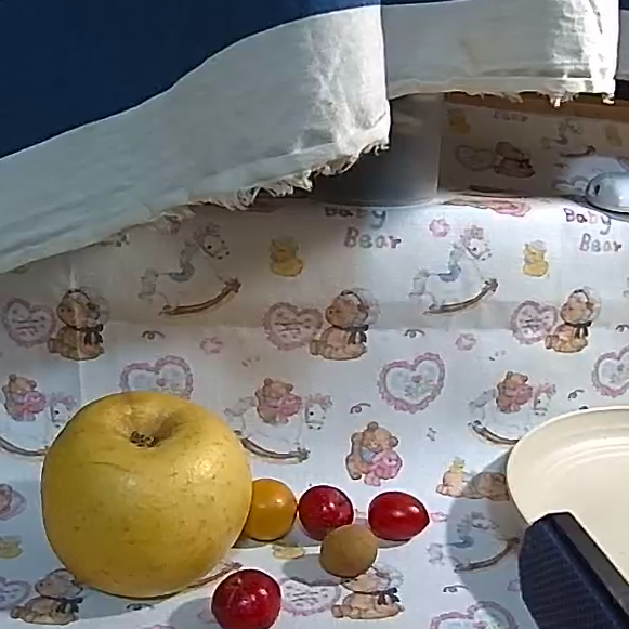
Query: What's the z-distance of the big yellow apple from the camera? Report lengths in millimetres. Format: JSON
Result: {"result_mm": 235}
Query: How wide do my fingers need to spread to hold the big yellow apple? Report lengths in millimetres. Format: JSON
Result: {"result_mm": 82}
